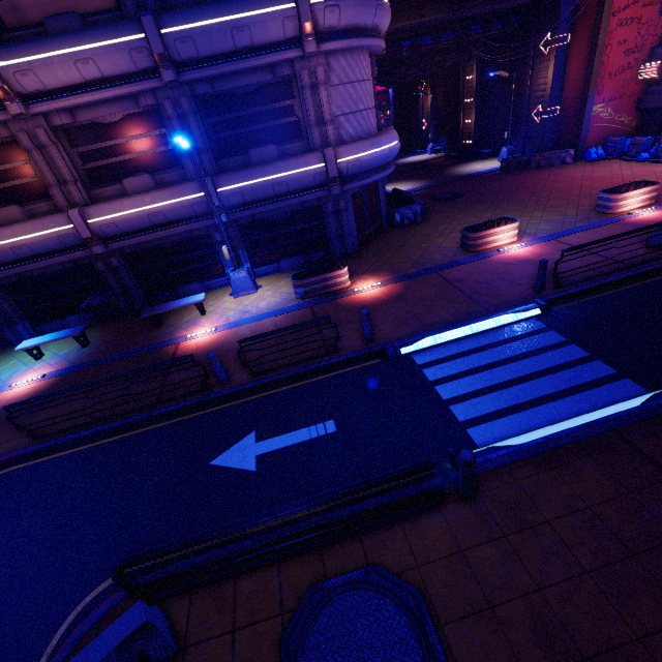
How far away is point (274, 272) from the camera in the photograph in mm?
15961

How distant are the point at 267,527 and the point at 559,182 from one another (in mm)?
23218

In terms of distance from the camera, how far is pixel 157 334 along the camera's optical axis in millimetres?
12945

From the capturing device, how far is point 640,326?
8.44 metres

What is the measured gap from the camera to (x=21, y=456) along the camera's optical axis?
8.74 metres

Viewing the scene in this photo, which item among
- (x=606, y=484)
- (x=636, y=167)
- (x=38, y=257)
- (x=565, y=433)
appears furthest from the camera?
(x=636, y=167)

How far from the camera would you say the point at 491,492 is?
5555mm

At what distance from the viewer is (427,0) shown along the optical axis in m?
18.2

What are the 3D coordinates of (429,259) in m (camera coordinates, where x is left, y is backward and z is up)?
(-4.15, -13.91, 3.02)

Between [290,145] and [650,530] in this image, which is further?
[290,145]

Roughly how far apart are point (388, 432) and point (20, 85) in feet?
49.4

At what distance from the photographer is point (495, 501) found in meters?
5.43

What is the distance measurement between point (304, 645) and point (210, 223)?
44.2 feet

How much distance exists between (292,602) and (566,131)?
99.3 feet

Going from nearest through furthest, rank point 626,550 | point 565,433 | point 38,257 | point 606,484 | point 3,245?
point 626,550, point 606,484, point 565,433, point 3,245, point 38,257

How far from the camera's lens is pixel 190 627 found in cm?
480

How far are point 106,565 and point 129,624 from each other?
94.0 inches

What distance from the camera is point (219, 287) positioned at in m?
15.8

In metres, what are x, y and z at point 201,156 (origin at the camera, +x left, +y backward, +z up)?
(4.99, -12.72, 6.70)

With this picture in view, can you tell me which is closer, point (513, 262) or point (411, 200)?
point (513, 262)

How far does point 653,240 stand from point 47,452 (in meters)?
19.6

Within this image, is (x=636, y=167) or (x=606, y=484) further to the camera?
(x=636, y=167)

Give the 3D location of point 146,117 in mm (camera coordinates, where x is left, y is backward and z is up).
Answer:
(6838, -12258, 7910)
